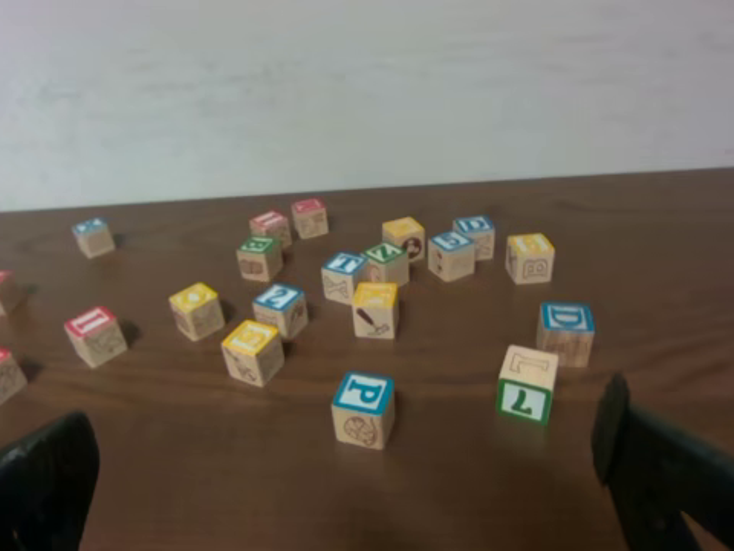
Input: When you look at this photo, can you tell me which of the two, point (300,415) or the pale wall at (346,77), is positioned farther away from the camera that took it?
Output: The farther one is the pale wall at (346,77).
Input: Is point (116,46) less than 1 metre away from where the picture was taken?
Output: Yes.
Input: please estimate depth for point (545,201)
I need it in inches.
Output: Roughly 22.0 inches.
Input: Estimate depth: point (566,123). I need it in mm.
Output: It's 577 millimetres away.
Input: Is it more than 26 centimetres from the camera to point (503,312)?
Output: Yes.
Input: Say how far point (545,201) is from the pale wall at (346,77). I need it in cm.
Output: Just about 26.0 centimetres.
